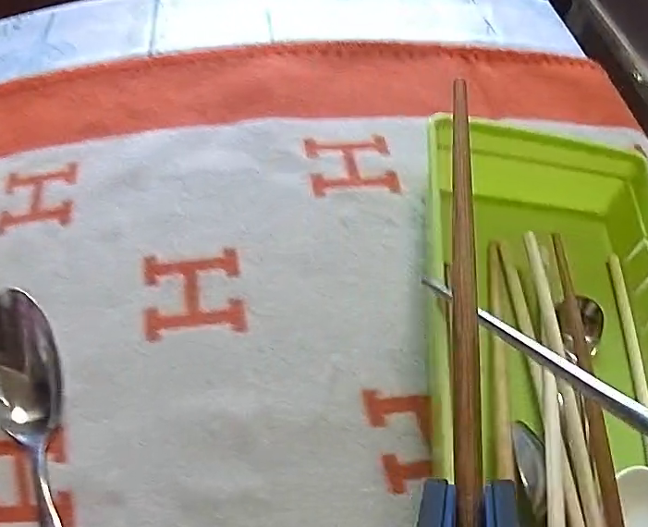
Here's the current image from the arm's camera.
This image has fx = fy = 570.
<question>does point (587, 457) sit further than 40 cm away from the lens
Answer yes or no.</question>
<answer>no</answer>
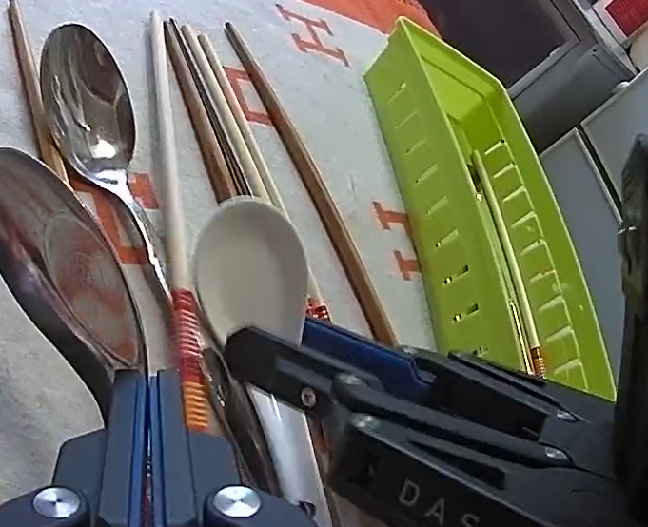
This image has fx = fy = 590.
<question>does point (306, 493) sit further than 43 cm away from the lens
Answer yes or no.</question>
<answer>no</answer>
